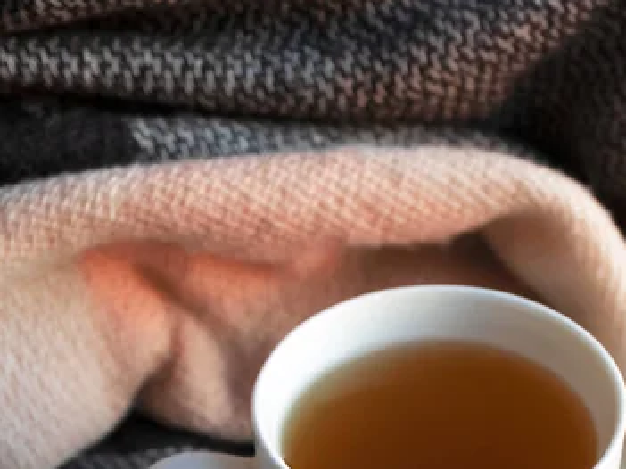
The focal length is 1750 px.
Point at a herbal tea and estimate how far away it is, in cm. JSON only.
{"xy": [441, 434], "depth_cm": 44.8}
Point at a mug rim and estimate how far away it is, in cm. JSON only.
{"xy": [469, 293], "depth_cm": 43.5}
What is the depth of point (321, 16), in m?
0.45
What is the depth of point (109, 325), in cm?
45.1
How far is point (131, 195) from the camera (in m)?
0.42
